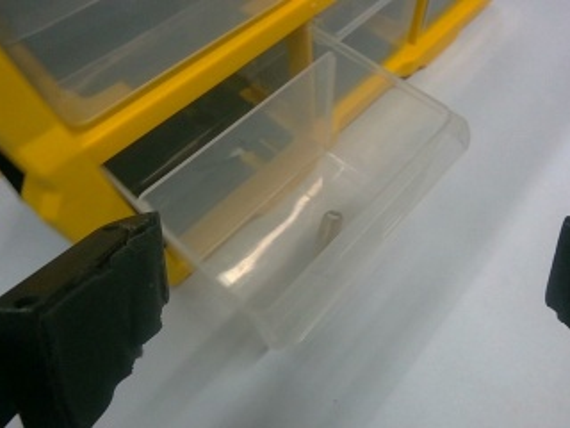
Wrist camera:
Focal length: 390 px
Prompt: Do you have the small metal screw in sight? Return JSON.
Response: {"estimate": true}

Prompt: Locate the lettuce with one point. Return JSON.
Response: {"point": null}

